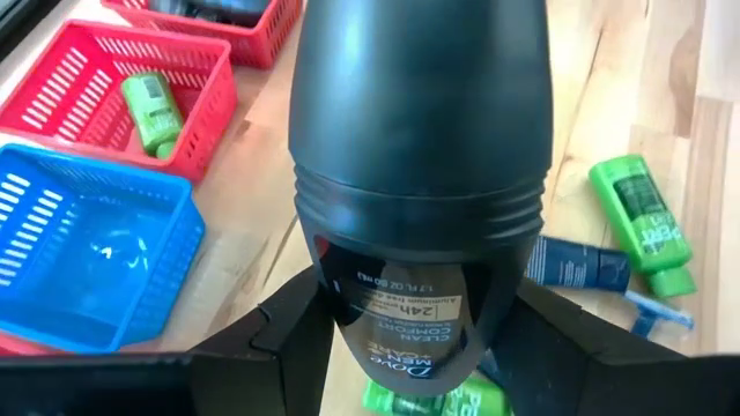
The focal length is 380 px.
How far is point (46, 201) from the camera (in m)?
0.296
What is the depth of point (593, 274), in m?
0.236
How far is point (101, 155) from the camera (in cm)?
25.9
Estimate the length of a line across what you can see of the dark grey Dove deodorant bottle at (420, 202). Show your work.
Actual size ≈ 4.8 cm
Edge pixels: (295, 202), (540, 202)
Size in the image = 540 − 295 = 245 px
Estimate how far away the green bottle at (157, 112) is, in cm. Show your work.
Actual size ≈ 3.6 cm
Edge pixels: (134, 122), (176, 106)
Size in the image = √((176 − 134)² + (122 − 106)²) = 45 px
Distance = focal length × actual size / size in the image = 380 × 3.6 / 45 = 30.4 cm
